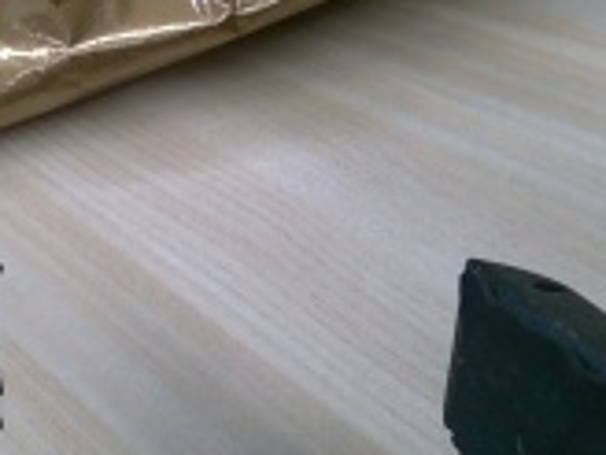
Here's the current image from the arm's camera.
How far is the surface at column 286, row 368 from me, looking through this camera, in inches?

5.7 in

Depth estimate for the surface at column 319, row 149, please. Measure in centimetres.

16.8 cm

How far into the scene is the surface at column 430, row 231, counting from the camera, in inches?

6.1 in

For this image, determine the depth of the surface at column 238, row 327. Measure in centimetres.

15.0 cm

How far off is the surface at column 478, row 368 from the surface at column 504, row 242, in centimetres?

6.0 cm

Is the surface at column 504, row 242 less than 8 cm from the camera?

no

